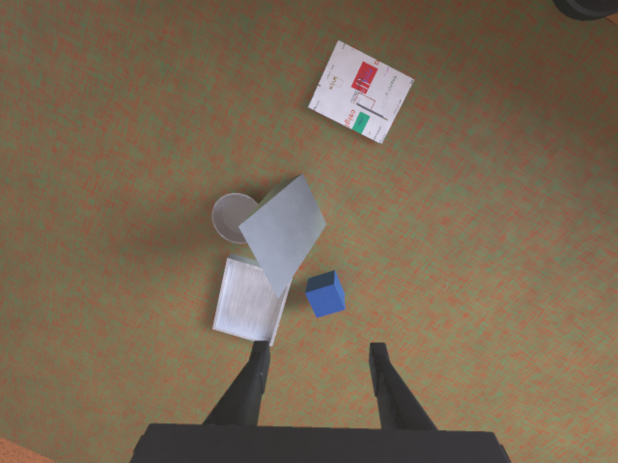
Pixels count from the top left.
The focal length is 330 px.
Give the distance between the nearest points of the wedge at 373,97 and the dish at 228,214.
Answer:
124 mm
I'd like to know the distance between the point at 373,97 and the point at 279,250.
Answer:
198 mm
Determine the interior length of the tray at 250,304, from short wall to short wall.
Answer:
110 mm
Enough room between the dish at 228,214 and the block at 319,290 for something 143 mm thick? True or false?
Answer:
false
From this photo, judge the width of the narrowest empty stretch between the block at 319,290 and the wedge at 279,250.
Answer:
62 mm
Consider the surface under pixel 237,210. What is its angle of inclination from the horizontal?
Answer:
0°
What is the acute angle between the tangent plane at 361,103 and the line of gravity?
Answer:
81°
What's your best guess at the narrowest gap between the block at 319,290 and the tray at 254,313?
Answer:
21 mm
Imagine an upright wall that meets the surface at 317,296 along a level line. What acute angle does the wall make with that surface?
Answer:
90°
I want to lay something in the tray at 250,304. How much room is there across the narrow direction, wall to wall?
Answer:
81 mm
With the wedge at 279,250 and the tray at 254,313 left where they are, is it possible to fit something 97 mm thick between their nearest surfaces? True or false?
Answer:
false
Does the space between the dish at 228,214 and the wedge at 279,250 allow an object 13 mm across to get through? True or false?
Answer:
true
